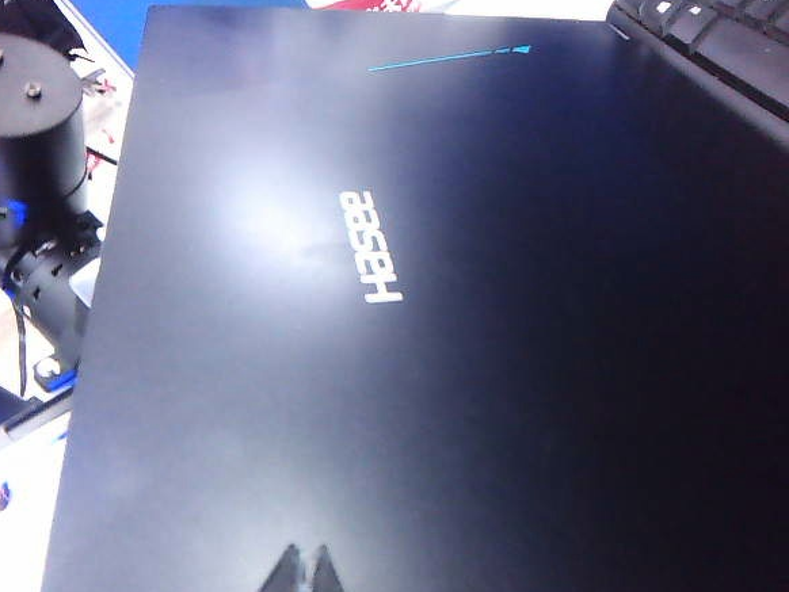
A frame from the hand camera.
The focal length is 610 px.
Is the gripper currently to the right of the separate keyboard located at column 723, row 31, so that it must move left? (yes/no) -> no
What's the range from the camera to the separate keyboard located at column 723, row 31? Report lengths in inches. Round it. Digits only. -> 11
